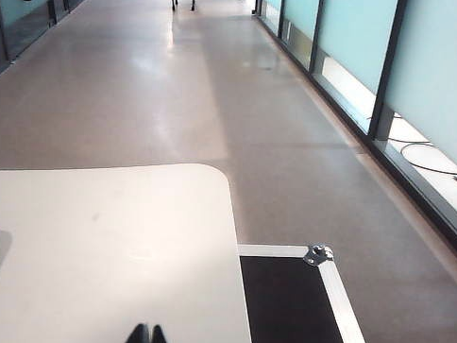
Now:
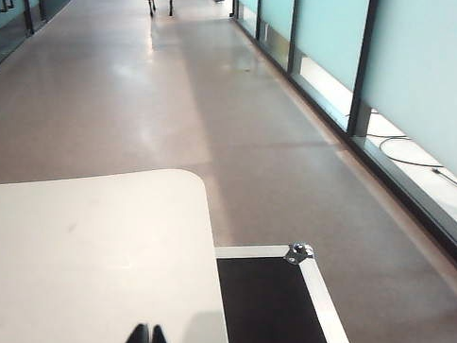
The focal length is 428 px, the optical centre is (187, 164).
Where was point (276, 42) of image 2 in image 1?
[298, 41]
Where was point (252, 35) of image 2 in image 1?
[274, 33]
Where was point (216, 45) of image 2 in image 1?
[238, 42]
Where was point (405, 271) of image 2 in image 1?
[422, 279]
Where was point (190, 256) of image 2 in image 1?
[213, 251]
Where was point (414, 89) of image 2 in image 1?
[439, 94]
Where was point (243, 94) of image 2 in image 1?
[262, 92]
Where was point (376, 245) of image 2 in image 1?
[393, 250]
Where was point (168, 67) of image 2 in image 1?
[188, 62]
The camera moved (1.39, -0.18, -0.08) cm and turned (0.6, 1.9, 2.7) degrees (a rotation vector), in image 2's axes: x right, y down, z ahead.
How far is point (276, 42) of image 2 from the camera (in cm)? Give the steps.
In image 1: (298, 41)
Lens distortion: small
With the camera's turn undone = (298, 41) rotated by (-0.6, -1.9, -2.7) degrees = (277, 42)
Disparity in x = 277 − 276 = 1 px, too small to triangulate
Estimated depth ≈ 372.7 cm
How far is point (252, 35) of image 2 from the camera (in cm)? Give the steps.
In image 1: (274, 33)
Lens distortion: small
With the camera's turn undone = (274, 33) rotated by (-0.6, -1.9, -2.7) degrees = (253, 35)
Disparity in x = 253 − 252 = 1 px, too small to triangulate
Estimated depth ≈ 452.5 cm
